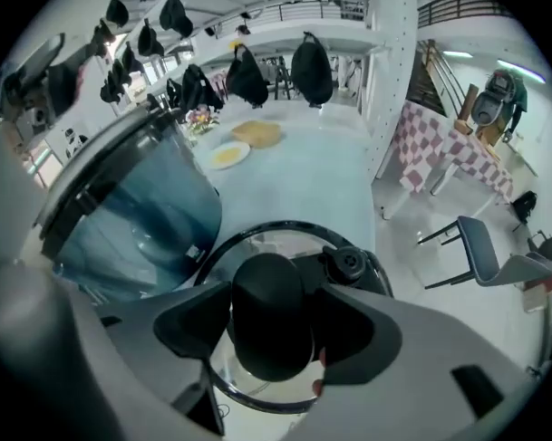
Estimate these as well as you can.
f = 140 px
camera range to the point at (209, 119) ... 0.361 metres
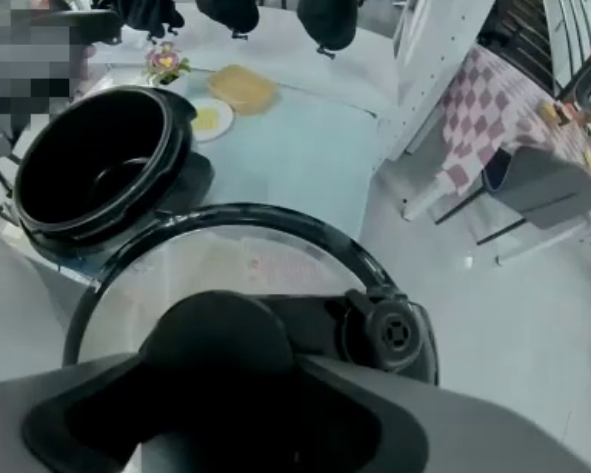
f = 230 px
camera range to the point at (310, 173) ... 0.479 metres
